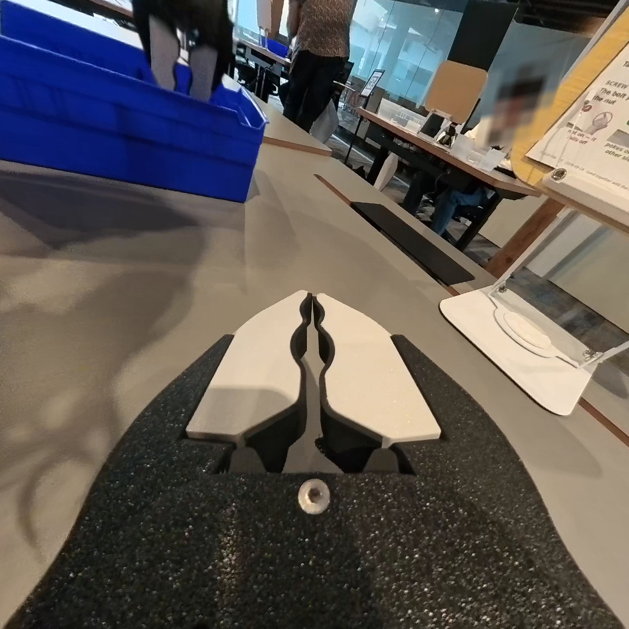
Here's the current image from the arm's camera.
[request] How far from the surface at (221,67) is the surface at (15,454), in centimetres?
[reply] approx 39.1 centimetres
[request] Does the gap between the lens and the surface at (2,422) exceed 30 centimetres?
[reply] No
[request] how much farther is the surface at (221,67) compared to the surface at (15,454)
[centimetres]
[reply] Approximately 18.2 centimetres.
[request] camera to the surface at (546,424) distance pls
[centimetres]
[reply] Approximately 24.8 centimetres.
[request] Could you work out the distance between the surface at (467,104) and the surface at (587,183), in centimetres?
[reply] My estimate is 170.3 centimetres.
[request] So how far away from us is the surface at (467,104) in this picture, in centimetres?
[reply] Roughly 147.5 centimetres.
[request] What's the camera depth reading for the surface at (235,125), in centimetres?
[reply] 29.0 centimetres from the camera.
